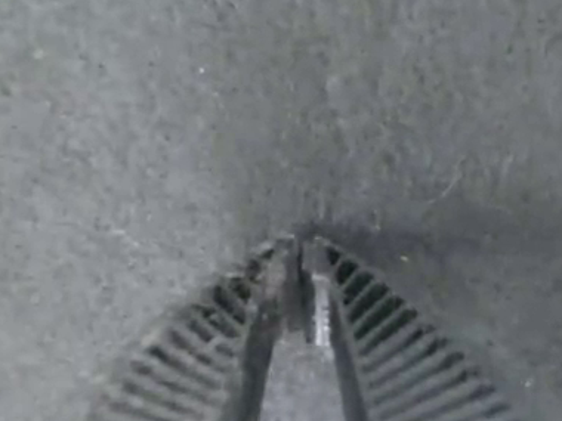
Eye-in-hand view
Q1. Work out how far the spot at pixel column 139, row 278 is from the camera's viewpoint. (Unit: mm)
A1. 133

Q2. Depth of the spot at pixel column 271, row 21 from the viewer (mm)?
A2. 115

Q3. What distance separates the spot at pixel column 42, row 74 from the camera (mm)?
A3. 124

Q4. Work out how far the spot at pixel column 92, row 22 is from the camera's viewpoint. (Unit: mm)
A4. 120

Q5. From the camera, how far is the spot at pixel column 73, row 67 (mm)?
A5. 123

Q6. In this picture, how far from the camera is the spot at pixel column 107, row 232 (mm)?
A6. 131

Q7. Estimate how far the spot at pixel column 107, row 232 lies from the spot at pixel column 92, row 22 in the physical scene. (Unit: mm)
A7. 39

